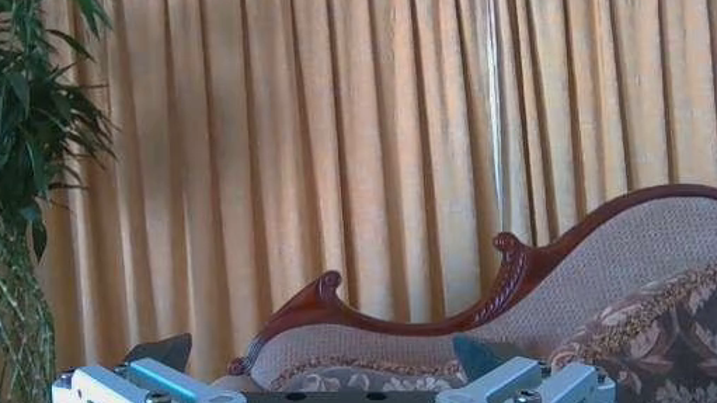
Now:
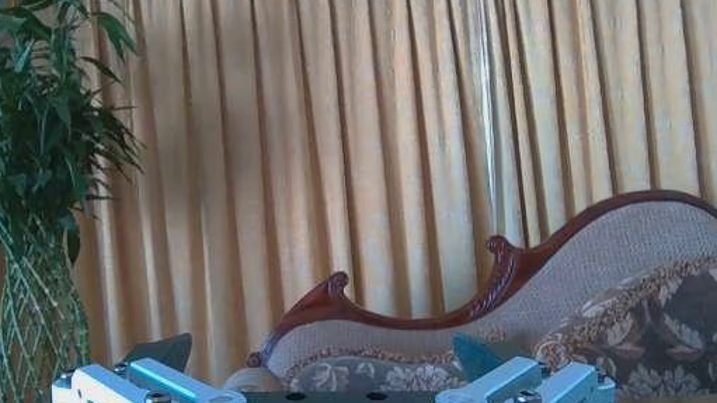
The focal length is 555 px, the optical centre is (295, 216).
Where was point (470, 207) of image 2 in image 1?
[474, 201]
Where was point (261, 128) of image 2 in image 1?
[249, 113]
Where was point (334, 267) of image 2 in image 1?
[326, 265]
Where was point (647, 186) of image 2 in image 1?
[665, 180]
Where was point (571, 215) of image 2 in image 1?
[583, 210]
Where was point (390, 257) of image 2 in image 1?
[387, 254]
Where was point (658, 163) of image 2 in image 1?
[677, 155]
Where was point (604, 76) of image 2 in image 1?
[620, 61]
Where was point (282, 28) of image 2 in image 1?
[273, 5]
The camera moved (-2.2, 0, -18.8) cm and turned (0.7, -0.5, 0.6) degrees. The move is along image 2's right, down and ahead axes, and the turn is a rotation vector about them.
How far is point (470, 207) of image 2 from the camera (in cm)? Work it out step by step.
Match in image 1: (474, 201)
Lens distortion: small
With the camera's turn undone = (474, 201) rotated by (-0.7, 0.5, -0.6) degrees = (479, 206)
Shift in x = 479 − 470 = 9 px, too small to triangulate
Depth ≈ 241.1 cm
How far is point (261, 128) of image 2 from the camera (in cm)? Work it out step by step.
Match in image 1: (249, 113)
Lens distortion: small
With the camera's turn undone = (249, 113) rotated by (-0.7, 0.5, -0.6) degrees = (253, 121)
Shift in x = 253 − 261 = -8 px, too small to triangulate
Depth ≈ 251.0 cm
